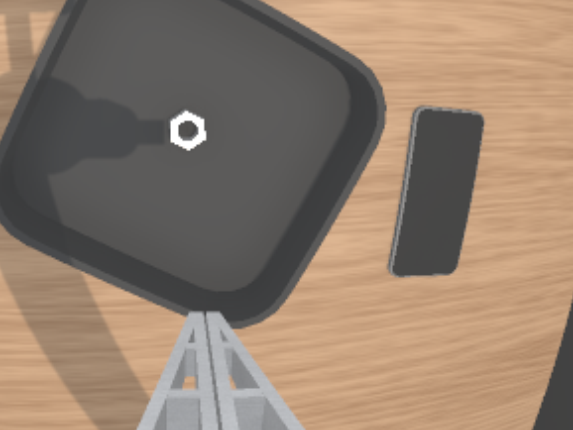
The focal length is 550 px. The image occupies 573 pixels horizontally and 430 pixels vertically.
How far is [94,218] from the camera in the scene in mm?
419

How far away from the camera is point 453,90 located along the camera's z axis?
46.9cm

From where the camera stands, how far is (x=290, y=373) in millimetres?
520

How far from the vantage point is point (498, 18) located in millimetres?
461

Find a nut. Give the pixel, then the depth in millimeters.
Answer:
[191, 139], 409 millimeters

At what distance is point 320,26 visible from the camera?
42.0cm

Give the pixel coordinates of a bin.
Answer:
(157, 191)

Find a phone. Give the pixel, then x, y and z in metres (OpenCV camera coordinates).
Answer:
(437, 191), at (0.138, -0.019, 0.487)
